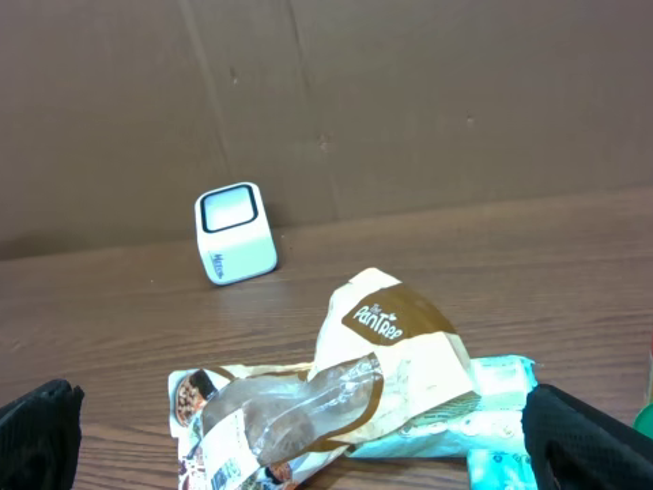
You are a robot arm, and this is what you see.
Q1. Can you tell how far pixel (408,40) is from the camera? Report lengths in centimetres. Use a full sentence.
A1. Relative to the camera, pixel (408,40) sits at a depth of 52.3 cm.

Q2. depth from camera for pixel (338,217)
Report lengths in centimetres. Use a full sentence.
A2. Seen from the camera, pixel (338,217) lies at a depth of 65.8 cm.

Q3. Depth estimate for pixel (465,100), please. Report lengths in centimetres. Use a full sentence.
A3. In camera coordinates, pixel (465,100) has a depth of 54.3 cm.

